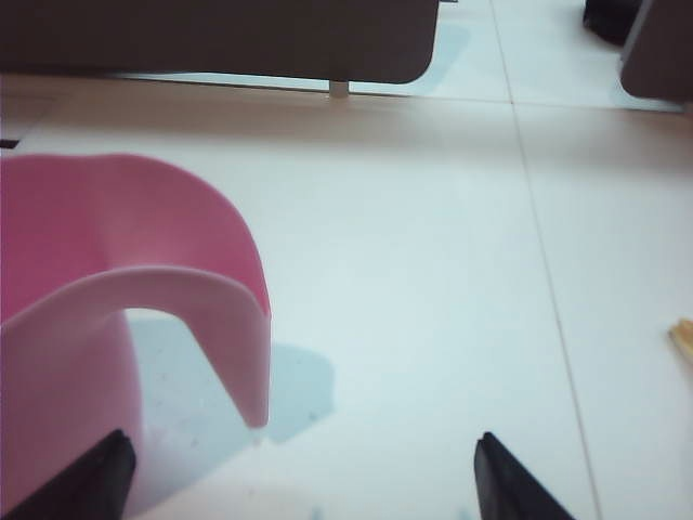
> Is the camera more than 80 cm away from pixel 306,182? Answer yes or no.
No.
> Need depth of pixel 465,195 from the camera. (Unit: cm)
48 cm.
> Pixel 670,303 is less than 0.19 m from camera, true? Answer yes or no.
No.
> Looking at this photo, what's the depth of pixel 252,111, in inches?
22 in.
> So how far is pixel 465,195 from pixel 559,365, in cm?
19 cm.
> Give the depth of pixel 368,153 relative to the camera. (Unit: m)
0.52 m.
